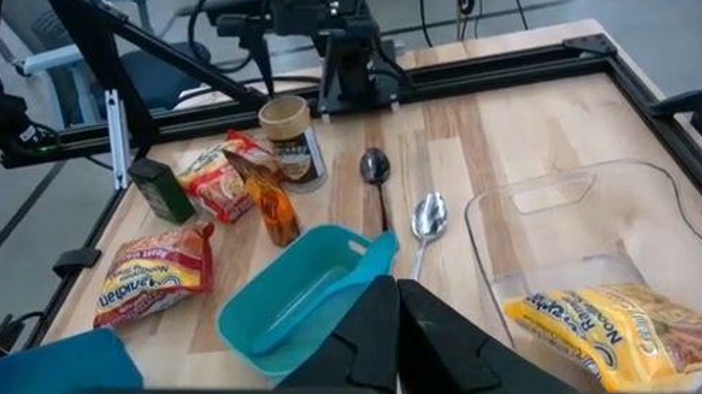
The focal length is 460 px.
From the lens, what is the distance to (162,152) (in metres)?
0.76

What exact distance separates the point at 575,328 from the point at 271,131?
0.38 meters

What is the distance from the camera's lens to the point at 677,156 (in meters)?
0.52

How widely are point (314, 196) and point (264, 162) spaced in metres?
0.08

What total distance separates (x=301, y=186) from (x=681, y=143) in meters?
0.45

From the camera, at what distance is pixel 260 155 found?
2.029ft

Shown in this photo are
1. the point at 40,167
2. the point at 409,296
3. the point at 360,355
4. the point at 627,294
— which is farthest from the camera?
the point at 40,167

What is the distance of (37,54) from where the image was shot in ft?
5.06

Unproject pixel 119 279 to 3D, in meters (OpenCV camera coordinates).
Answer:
(-0.241, 0.087, 0.476)

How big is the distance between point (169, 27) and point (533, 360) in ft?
10.24

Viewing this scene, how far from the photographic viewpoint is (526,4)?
2.90 meters

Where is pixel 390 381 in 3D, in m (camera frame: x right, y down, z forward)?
(0.005, 0.025, 0.060)

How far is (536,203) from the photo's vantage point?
511mm

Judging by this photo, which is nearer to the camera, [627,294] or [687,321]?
[687,321]

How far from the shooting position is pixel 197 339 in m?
0.47

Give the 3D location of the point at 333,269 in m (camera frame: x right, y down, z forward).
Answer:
(-0.018, 0.078, 0.484)

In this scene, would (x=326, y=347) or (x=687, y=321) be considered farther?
(x=687, y=321)

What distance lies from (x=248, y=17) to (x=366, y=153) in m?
0.21

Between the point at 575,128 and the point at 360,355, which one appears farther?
the point at 575,128

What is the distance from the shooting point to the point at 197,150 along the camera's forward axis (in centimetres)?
73.7

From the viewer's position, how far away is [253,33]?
53.5 centimetres

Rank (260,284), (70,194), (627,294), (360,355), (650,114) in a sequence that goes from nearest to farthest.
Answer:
(360,355), (627,294), (260,284), (650,114), (70,194)

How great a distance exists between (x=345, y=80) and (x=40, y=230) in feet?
6.53
